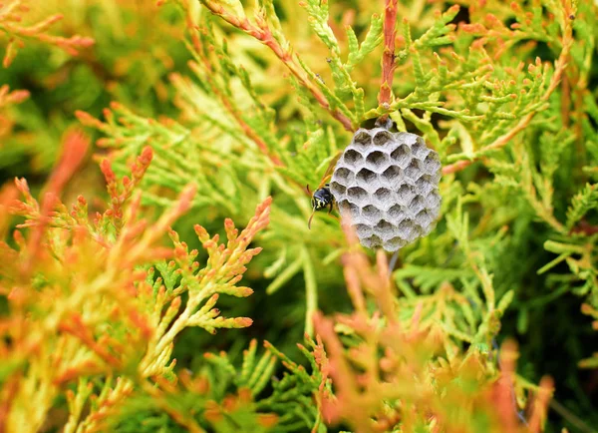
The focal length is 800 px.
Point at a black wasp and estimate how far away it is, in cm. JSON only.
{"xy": [323, 192], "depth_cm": 19.1}
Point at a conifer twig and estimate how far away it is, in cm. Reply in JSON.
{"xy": [530, 116], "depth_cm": 19.4}
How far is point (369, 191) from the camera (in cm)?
18.2
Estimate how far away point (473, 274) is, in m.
0.23
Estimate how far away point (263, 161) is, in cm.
22.7
